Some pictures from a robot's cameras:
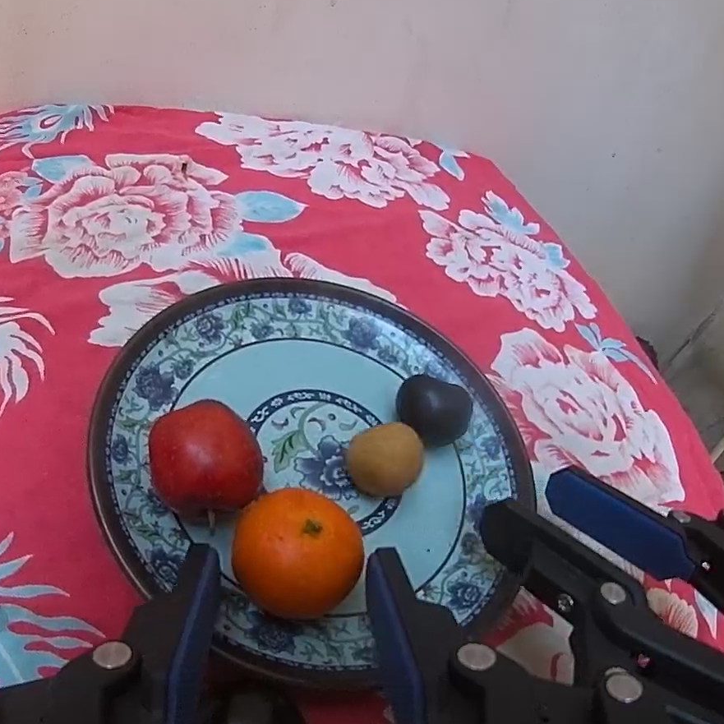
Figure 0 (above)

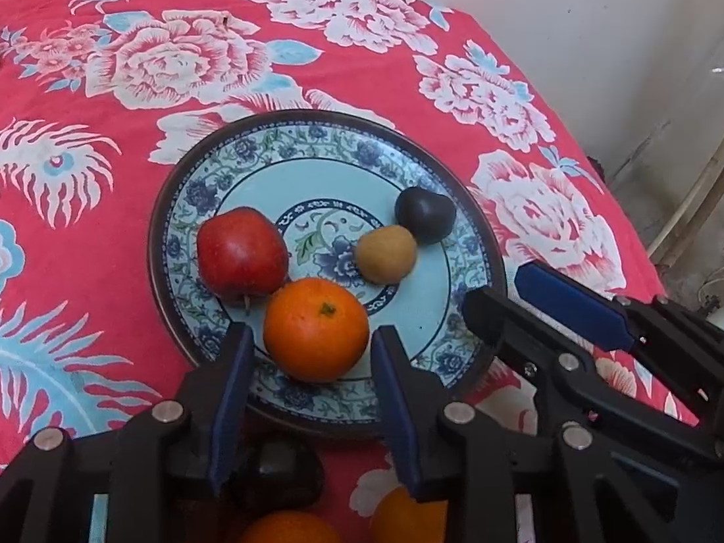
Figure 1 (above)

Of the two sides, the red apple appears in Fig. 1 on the left.
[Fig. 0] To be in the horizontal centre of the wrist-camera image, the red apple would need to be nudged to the right.
